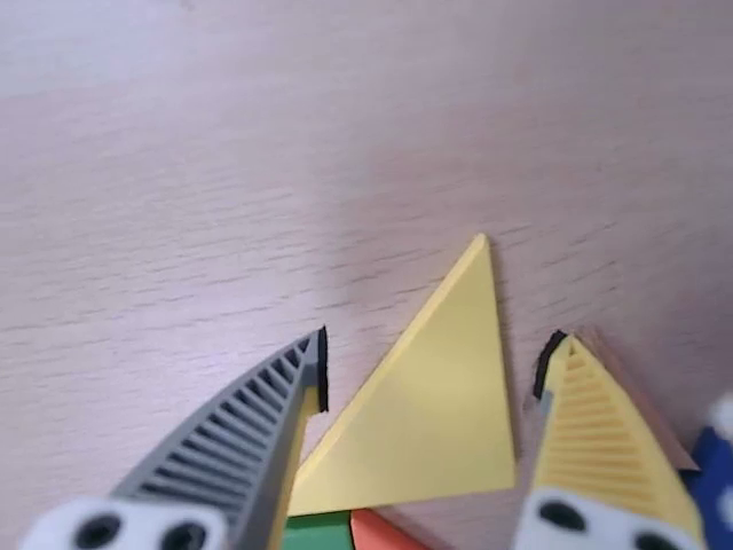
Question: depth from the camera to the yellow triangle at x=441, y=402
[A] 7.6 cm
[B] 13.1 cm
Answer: [B] 13.1 cm

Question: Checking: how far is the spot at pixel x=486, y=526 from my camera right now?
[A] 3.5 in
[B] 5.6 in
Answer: [B] 5.6 in

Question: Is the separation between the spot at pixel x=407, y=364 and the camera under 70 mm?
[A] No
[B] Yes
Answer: [A] No

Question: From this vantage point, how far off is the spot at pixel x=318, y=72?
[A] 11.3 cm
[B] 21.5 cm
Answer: [A] 11.3 cm

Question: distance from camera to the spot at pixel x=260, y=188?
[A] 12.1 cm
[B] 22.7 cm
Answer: [A] 12.1 cm

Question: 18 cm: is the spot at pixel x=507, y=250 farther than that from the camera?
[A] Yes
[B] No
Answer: [B] No

